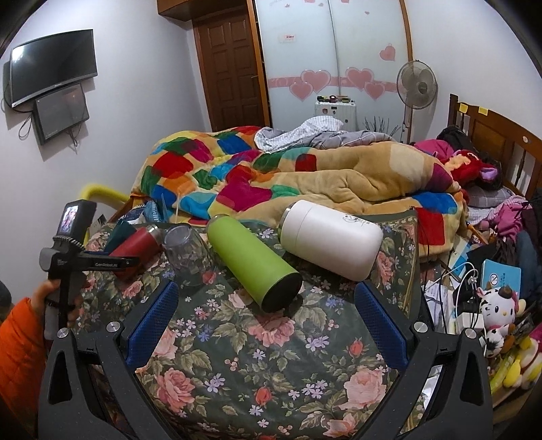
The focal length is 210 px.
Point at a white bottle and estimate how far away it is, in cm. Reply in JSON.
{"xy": [339, 242], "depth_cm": 24.9}
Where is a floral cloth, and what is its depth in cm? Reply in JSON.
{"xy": [230, 370], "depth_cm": 21.1}
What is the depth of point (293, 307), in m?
0.268
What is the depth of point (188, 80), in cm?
215.8
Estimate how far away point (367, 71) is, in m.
1.443
